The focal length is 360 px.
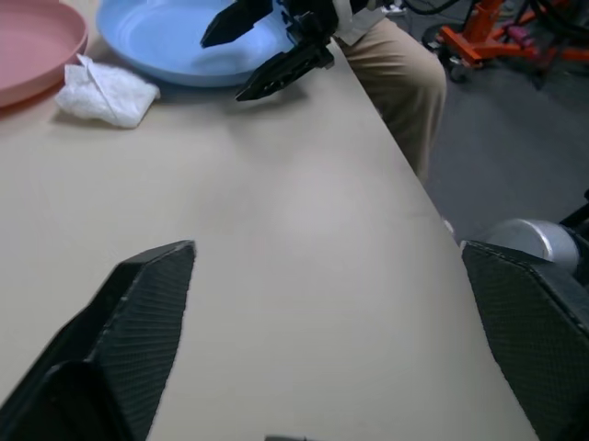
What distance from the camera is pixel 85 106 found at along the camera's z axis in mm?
282

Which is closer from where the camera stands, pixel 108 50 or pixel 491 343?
pixel 491 343

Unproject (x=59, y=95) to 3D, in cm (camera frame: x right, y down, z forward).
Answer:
(-18.8, -10.1, 28.4)

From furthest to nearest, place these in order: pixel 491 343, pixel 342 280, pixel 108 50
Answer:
1. pixel 108 50
2. pixel 342 280
3. pixel 491 343

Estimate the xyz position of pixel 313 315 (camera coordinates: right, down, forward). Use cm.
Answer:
(1.0, 5.2, 20.1)

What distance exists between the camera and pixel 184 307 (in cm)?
9.1

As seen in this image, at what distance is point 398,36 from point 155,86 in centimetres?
77.5

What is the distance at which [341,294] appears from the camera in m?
0.210

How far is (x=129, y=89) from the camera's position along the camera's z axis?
0.962 feet

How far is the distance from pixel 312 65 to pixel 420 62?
0.666m

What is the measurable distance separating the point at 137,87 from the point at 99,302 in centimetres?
27.9

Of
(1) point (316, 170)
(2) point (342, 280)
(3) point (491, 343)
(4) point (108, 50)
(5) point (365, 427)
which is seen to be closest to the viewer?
(3) point (491, 343)

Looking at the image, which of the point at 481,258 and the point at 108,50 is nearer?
the point at 481,258

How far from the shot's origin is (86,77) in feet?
0.971

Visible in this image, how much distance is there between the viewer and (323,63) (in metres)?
0.308

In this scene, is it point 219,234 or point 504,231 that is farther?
point 504,231

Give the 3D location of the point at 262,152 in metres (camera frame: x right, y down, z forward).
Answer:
(-0.025, -0.054, 0.280)

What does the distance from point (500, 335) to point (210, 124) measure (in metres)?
0.267

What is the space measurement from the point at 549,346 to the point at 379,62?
929 millimetres

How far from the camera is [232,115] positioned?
305 millimetres

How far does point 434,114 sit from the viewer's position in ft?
2.963

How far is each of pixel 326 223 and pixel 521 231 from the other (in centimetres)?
25.2

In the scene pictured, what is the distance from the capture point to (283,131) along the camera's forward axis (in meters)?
0.297
